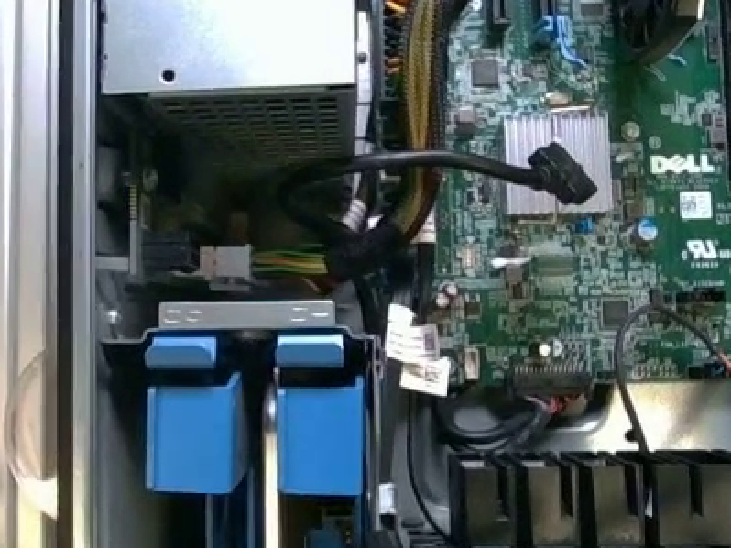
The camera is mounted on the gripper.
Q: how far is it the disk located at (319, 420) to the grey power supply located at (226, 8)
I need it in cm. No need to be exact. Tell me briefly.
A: Best guess: 11 cm.
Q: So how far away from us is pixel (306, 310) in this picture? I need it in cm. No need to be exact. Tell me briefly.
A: It's roughly 18 cm from the lens.
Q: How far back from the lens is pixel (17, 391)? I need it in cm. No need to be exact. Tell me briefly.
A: Somewhere near 34 cm.
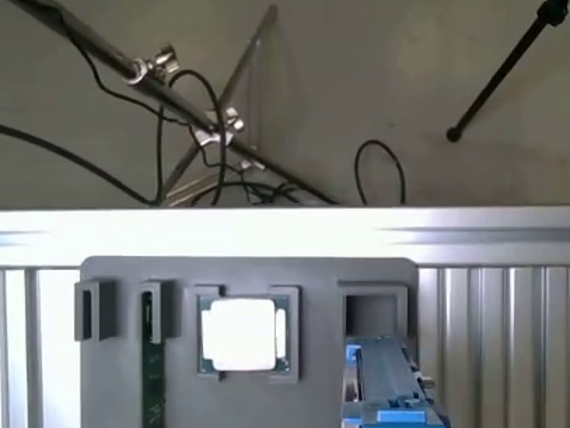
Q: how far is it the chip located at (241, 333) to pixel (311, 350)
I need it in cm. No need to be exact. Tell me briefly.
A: Best guess: 4 cm.
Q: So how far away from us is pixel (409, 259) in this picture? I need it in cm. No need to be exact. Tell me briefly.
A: It's roughly 33 cm from the lens.
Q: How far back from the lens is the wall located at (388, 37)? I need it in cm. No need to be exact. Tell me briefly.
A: Somewhere near 117 cm.
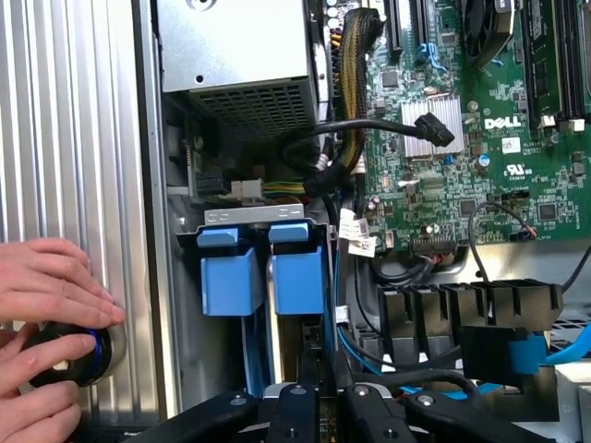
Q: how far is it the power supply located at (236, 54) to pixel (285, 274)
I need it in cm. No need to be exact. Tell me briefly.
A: Best guess: 10 cm.
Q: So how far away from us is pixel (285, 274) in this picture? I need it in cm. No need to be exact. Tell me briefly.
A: It's roughly 16 cm from the lens.
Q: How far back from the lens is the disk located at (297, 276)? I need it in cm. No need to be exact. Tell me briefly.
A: Somewhere near 16 cm.
